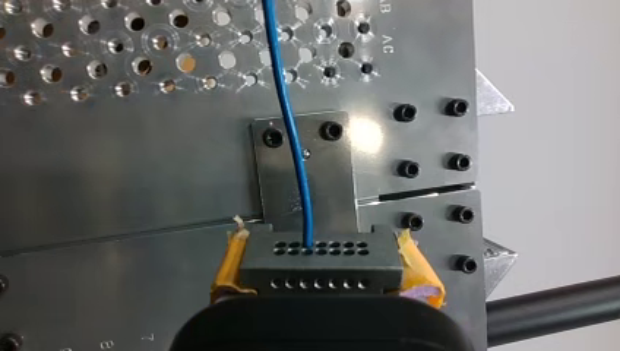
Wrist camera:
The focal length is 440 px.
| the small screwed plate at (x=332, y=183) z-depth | 23 centimetres |
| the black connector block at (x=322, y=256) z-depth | 11 centimetres |
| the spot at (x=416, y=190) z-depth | 25 centimetres |
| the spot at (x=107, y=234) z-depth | 22 centimetres |
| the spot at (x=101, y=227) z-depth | 22 centimetres |
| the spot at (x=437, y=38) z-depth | 23 centimetres |
